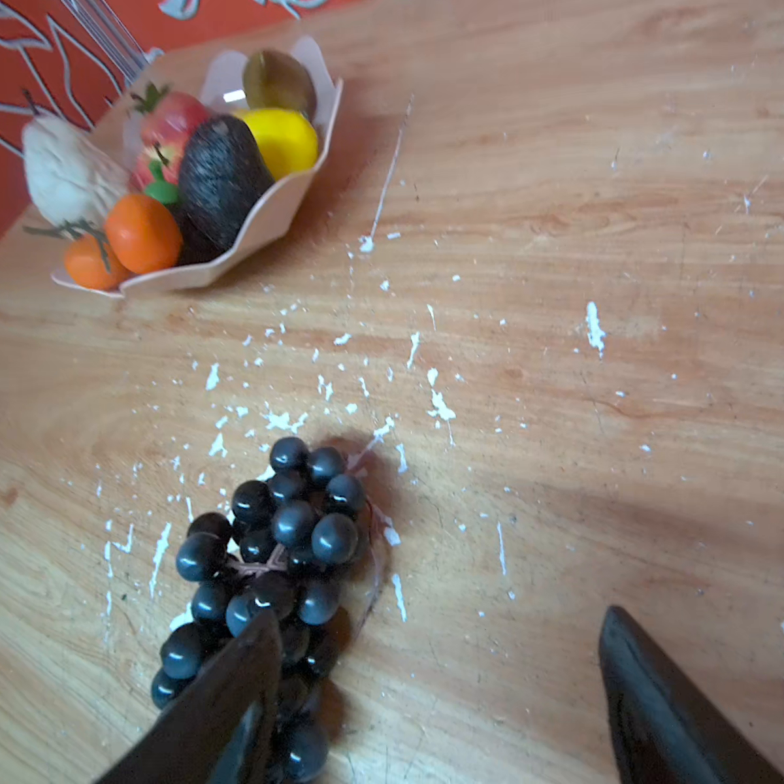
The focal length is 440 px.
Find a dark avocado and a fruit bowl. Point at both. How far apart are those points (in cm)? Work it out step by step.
Dark avocado: pixel (223, 178), depth ≈ 26.3 cm
Fruit bowl: pixel (266, 224), depth ≈ 29.4 cm
Gap in the image plane ≈ 2.1 cm
Depth gap = 29.4 − 26.3 = 3.1 cm
Distance = √(gap in the image plane² + depth gap²) = √(2.1² + 3.1²) = 3.7 cm
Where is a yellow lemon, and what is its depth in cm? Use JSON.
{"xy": [283, 134], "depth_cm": 31.5}
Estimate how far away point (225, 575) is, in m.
0.192
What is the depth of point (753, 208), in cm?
23.6
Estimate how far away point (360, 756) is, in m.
0.180
